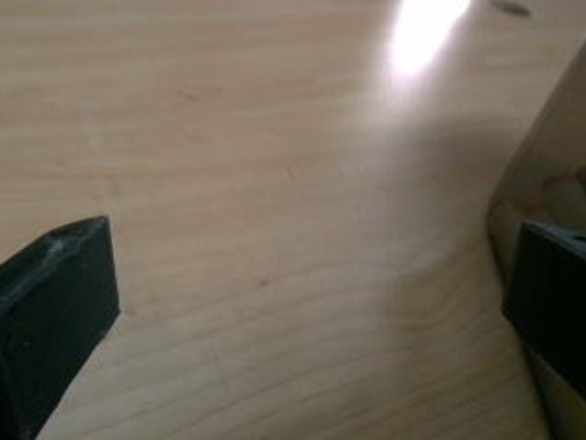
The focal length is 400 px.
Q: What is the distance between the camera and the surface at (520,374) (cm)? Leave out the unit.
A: 16.5
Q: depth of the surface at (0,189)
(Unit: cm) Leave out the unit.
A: 18.4
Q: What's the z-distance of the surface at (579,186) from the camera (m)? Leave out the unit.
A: 0.169
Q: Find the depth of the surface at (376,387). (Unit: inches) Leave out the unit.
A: 5.9
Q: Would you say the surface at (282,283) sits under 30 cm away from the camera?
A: Yep
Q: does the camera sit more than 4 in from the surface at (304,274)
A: Yep
